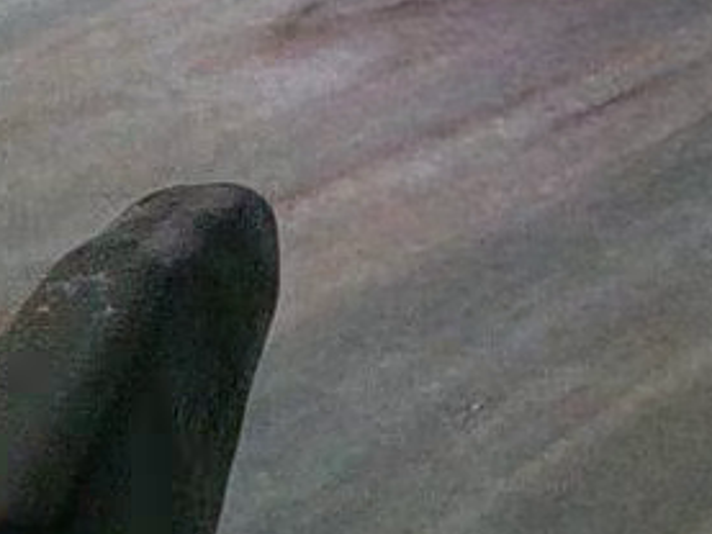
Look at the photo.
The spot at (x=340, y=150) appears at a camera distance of 164mm.
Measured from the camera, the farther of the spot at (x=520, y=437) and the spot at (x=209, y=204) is the spot at (x=520, y=437).
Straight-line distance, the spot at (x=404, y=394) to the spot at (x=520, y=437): 16mm.
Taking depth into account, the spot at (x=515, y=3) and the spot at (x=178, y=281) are 124mm apart.
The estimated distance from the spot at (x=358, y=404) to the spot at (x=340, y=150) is 46mm.
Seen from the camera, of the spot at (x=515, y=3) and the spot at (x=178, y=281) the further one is the spot at (x=515, y=3).
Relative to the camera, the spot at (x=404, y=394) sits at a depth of 135mm.
